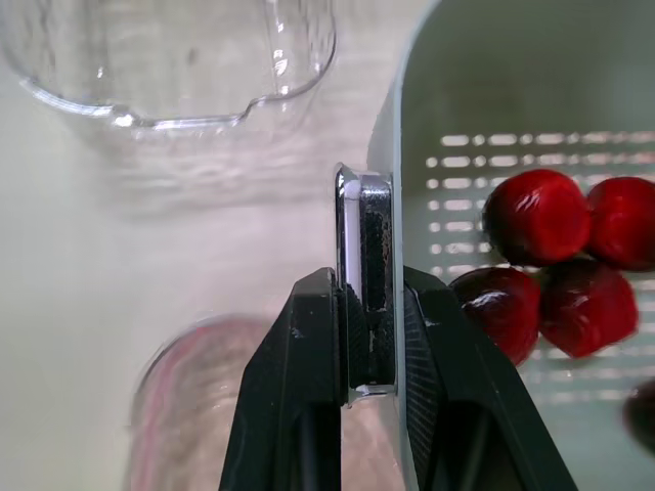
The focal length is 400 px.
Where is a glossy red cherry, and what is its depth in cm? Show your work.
Pixel: (590, 314)
Edges: (572, 259), (597, 350)
Span in the image = √((597 − 572)² + (350 − 259)²) = 94 px
Actual span ≈ 2.7 cm
Depth = focal length × actual span ÷ span in the image = 400 × 2.7 ÷ 94 = 11.5 cm
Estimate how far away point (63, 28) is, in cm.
24.2
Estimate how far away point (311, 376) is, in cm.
6.1
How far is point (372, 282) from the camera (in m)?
0.077
